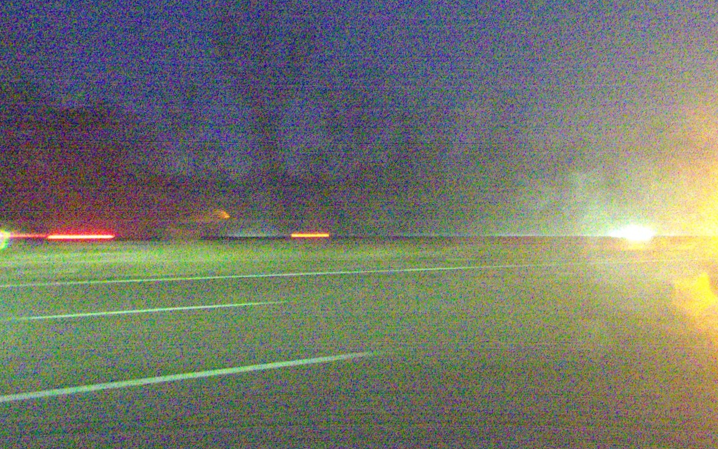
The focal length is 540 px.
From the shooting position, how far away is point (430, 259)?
15.8 m

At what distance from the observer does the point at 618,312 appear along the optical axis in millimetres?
7872

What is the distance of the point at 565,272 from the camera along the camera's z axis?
13.0 metres

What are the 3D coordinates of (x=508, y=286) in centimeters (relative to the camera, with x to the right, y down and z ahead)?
(301, 119, 1051)

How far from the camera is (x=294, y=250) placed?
47.5 ft

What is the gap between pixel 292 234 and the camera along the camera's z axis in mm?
17495

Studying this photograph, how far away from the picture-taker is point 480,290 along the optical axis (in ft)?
33.3

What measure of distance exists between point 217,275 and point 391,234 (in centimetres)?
760

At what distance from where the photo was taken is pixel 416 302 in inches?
347

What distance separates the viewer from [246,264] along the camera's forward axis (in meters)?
13.8

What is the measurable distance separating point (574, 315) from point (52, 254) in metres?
10.8

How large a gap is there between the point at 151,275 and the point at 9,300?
357 cm

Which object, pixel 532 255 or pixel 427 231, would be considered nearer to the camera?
pixel 532 255

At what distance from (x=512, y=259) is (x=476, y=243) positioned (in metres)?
1.23

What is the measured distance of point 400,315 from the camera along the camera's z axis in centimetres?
775

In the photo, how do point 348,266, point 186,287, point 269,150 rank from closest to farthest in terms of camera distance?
point 186,287 < point 348,266 < point 269,150

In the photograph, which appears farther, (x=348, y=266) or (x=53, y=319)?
(x=348, y=266)

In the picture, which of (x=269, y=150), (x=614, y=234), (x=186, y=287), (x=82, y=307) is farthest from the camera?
(x=269, y=150)

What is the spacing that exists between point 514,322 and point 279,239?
27.2 ft

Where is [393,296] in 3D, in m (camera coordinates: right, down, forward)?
(0.61, 1.19, 9.28)

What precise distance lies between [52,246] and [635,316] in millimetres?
11689

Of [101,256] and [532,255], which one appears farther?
[532,255]

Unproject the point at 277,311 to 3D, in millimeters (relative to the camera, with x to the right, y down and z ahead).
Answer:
(-1176, 1228, 8187)
